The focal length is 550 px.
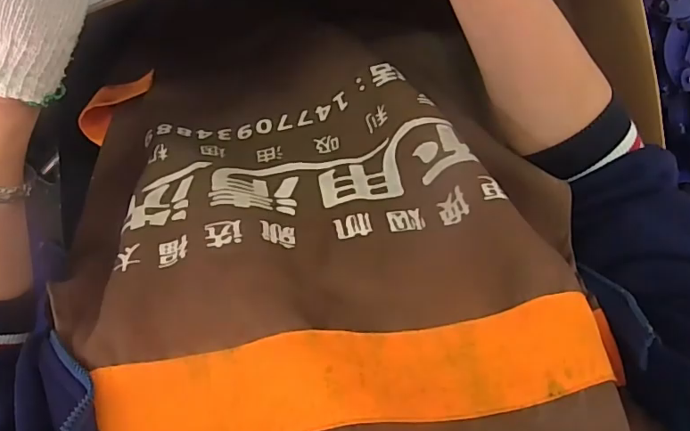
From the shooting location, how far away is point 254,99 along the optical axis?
35.7 cm

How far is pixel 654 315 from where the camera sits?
230 millimetres

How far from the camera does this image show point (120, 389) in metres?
0.191

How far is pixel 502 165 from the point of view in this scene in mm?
310

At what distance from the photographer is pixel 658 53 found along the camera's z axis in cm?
60.5

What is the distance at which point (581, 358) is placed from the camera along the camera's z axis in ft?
0.623

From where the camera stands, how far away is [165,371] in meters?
0.194
